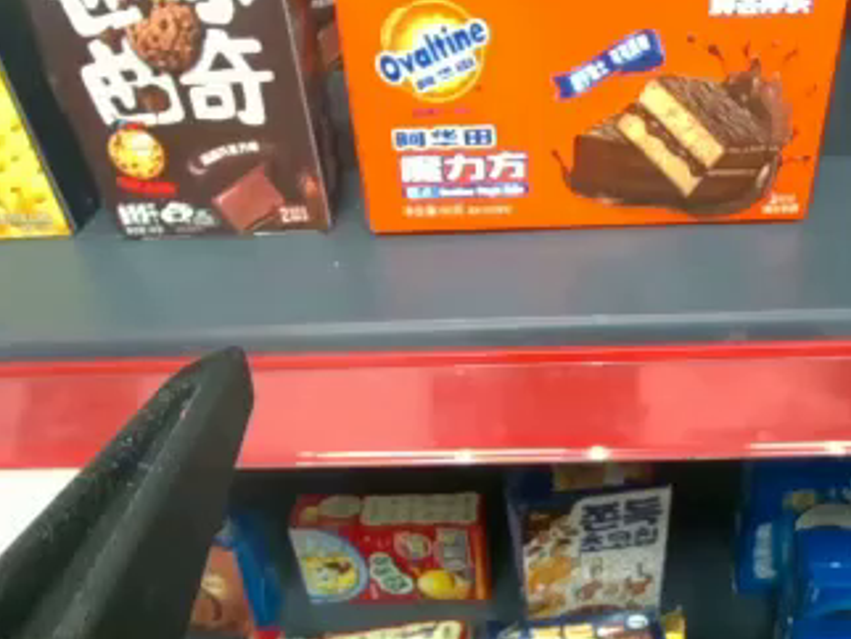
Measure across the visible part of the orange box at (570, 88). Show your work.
Physical size ≈ 17.3 cm
Edges: (350, 88), (828, 88)
Size in pixels = 828 − 350 = 478 px
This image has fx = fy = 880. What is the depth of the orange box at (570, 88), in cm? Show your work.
Depth = focal length × physical size ÷ size in pixels = 880 × 17.3 ÷ 478 = 31.8 cm
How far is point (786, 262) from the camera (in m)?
0.333
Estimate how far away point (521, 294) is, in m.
0.323
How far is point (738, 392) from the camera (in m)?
0.307
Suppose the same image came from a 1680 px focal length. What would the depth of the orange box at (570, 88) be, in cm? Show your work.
Depth = focal length × physical size ÷ size in pixels = 1680 × 17.3 ÷ 478 = 60.8 cm
